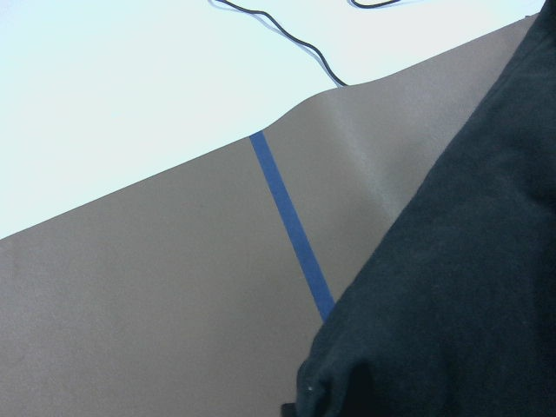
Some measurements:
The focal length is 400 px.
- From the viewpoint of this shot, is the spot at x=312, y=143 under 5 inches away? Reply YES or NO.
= NO
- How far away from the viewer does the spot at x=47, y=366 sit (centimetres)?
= 25
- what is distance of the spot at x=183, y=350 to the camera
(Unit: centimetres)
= 24
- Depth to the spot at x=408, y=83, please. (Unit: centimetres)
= 29
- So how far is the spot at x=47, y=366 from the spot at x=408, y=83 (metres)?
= 0.31
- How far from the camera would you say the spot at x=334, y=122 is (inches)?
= 11
